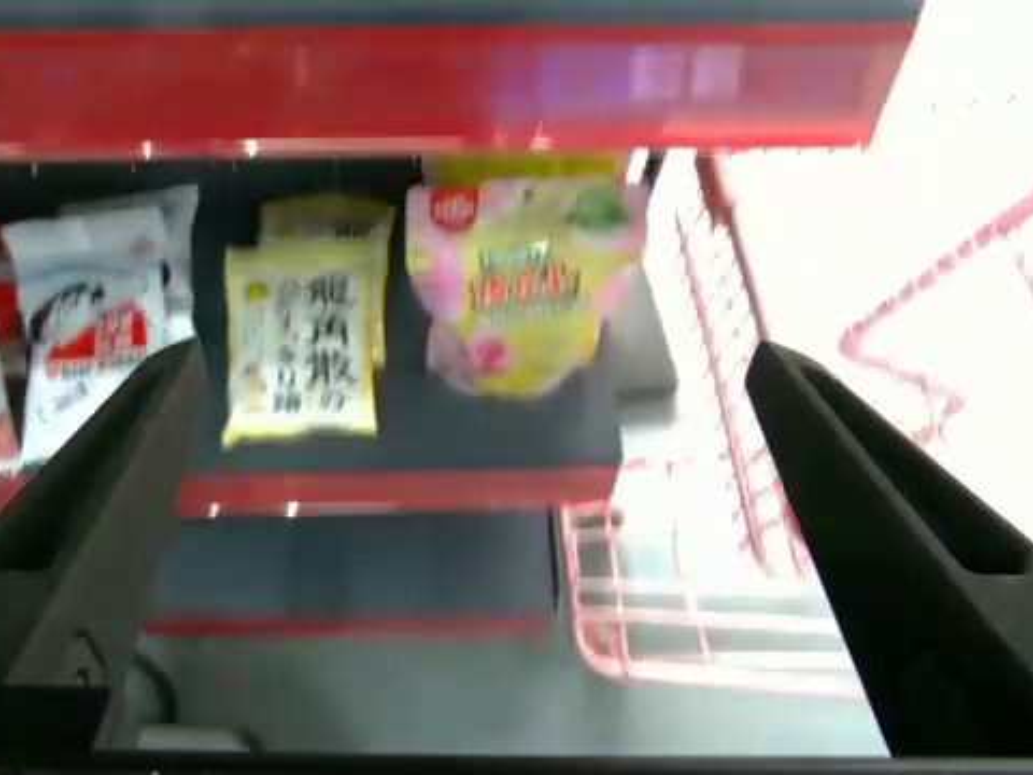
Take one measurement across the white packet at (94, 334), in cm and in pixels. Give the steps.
Real size ≈ 11.4 cm
Edge pixels: (31, 340), (164, 328)
Apparent size = sqrt((164 - 31)^2 + (340 - 328)^2) = 134 px
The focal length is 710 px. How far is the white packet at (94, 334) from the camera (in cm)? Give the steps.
Depth = focal length * real size / apparent size = 710 * 11.4 / 134 = 60.4 cm
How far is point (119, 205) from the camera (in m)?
0.67
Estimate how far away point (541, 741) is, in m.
0.93
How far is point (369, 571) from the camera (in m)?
0.96
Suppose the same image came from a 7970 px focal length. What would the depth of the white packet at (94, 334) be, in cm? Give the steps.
Depth = focal length * real size / apparent size = 7970 * 11.4 / 134 = 678.0 cm
